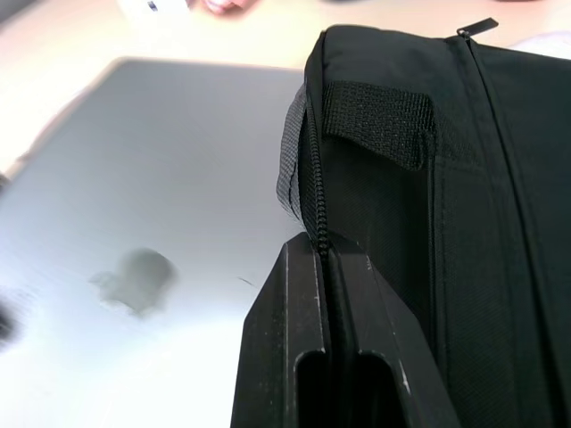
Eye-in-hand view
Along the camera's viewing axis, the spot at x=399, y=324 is 6.3 centimeters out.
